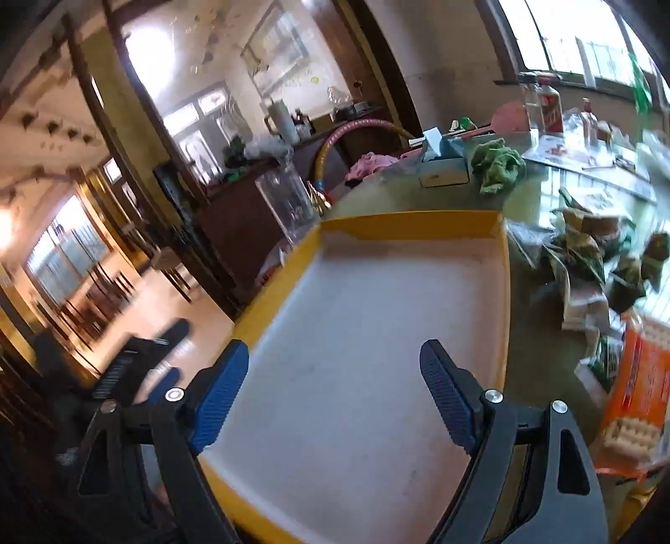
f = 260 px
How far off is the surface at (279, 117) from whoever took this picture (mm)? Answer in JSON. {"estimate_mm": 1117}
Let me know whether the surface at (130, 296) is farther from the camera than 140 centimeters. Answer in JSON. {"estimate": true}
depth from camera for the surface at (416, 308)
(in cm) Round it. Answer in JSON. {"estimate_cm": 22}
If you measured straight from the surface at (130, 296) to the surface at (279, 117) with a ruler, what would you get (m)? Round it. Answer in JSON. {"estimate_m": 3.95}
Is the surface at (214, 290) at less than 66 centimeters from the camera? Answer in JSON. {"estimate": false}
